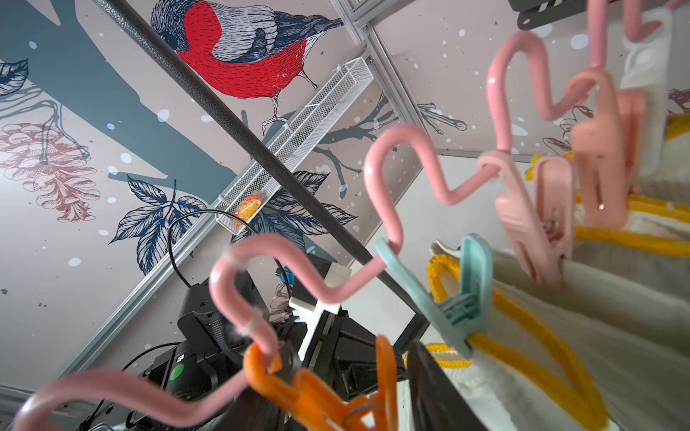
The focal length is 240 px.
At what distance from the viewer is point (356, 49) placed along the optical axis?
615mm

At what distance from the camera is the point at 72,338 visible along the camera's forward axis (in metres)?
0.492

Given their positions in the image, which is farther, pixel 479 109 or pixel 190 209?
pixel 479 109

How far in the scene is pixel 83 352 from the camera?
0.485 meters

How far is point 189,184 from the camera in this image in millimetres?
530

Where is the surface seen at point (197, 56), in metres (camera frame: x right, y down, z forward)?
(-0.298, -0.293, 0.485)

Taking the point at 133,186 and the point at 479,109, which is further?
the point at 479,109

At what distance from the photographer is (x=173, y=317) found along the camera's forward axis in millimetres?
575

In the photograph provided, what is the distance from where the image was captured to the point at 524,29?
0.909 ft

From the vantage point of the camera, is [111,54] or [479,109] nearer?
[111,54]

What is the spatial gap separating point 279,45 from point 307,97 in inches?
4.54

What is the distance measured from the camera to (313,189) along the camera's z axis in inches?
26.53

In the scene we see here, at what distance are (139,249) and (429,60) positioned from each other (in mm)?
766

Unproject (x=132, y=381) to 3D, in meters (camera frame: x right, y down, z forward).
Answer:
(-0.060, 0.044, 0.068)

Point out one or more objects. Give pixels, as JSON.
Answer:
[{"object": "orange clothespin", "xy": [321, 395]}, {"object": "teal clothespin", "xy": [466, 295]}]

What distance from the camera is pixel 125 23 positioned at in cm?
17.1

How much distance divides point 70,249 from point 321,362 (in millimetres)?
559

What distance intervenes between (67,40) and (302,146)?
1.348ft
